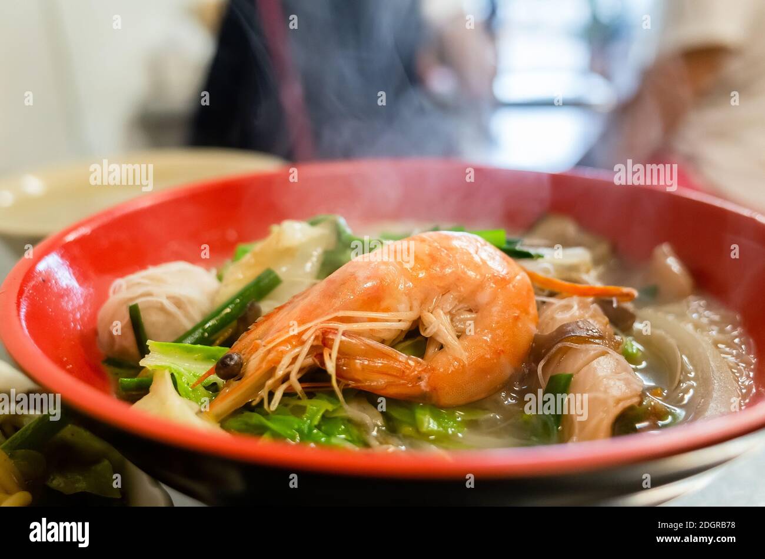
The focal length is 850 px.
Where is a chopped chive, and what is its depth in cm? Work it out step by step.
Location: (230, 309)
Edge pixels: (175, 342), (276, 273)
Apparent span = sqrt((276 - 175)^2 + (342 - 273)^2) = 122 px
Actual span ≈ 3.7 cm
Depth = focal length * actual span / apparent span = 850 * 3.7 / 122 = 25.8 cm
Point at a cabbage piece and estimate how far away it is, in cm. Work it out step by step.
Location: (282, 259)
Edge pixels: (215, 300), (331, 233)
Apparent span = sqrt((331 - 215)^2 + (300 - 233)^2) = 134 px
Actual span ≈ 4.4 cm
Depth = focal length * actual span / apparent span = 850 * 4.4 / 134 = 27.9 cm
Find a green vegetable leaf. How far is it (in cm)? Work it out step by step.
Location: (300, 422)
Edge pixels: (227, 419), (360, 431)
Apparent span = sqrt((360 - 227)^2 + (431 - 419)^2) = 134 px
Actual span ≈ 3.4 cm
Depth = focal length * actual span / apparent span = 850 * 3.4 / 134 = 21.6 cm
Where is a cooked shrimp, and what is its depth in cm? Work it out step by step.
Location: (382, 314)
Edge pixels: (213, 401), (532, 296)
Apparent span = sqrt((532 - 213)^2 + (401 - 296)^2) = 336 px
Actual span ≈ 8.8 cm
Depth = focal length * actual span / apparent span = 850 * 8.8 / 336 = 22.3 cm
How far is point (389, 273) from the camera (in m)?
0.23
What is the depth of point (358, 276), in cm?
22.7
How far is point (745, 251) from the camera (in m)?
0.27
